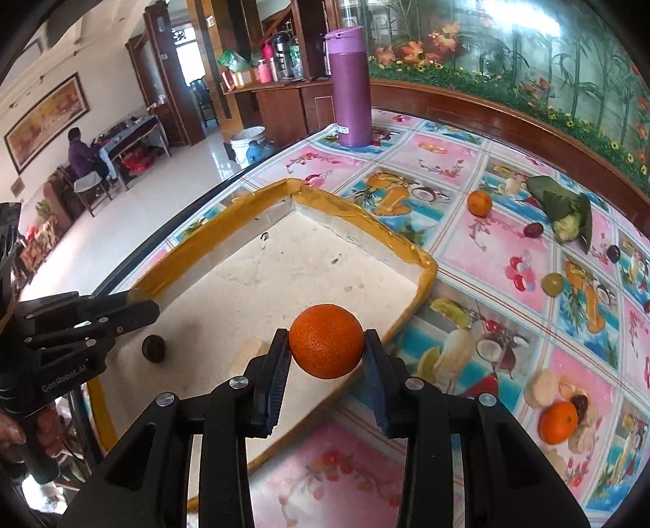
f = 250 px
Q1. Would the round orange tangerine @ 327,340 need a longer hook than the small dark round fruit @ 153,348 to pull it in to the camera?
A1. no

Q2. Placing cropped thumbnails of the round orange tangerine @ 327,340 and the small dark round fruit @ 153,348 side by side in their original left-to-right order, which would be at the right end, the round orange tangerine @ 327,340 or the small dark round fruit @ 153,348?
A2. the round orange tangerine

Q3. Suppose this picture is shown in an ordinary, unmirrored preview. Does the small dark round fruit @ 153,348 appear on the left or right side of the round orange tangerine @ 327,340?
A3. left

